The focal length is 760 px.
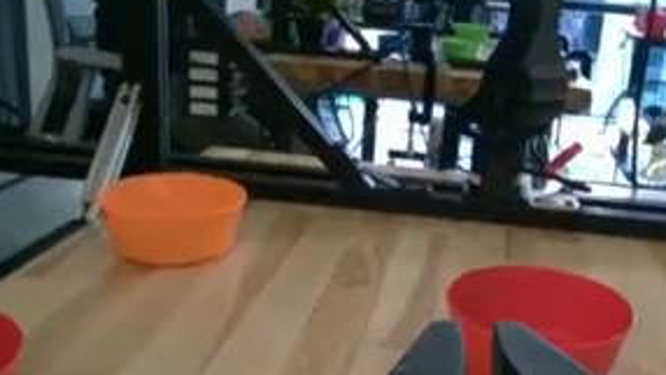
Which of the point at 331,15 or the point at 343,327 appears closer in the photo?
the point at 343,327

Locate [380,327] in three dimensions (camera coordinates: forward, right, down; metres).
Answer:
(0.526, 0.034, 0.098)

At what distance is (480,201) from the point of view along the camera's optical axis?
29.72 inches

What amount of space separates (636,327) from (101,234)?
0.46 metres

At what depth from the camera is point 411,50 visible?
1851mm

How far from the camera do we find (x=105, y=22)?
0.79 m

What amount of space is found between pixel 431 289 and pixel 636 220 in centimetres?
26.7

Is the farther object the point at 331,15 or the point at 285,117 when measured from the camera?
the point at 331,15

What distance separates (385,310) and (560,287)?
0.13 metres

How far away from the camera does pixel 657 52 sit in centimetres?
343.7

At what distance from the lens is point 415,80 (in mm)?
1761

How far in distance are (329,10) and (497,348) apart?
1899 mm

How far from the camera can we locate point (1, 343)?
0.42 meters

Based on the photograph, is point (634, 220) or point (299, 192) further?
point (299, 192)

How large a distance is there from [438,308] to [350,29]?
1.42 metres

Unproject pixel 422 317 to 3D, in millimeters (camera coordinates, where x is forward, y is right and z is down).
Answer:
(544, 66, 95)

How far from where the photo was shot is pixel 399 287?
59.4cm

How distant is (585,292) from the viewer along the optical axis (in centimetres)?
49.3

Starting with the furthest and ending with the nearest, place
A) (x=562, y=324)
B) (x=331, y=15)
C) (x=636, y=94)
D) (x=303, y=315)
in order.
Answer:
1. (x=636, y=94)
2. (x=331, y=15)
3. (x=303, y=315)
4. (x=562, y=324)

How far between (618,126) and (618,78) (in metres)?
0.30

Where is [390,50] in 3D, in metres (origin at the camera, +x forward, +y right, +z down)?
(1.873, 0.144, -0.334)

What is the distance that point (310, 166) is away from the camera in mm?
848

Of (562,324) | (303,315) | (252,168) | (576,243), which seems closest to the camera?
(562,324)
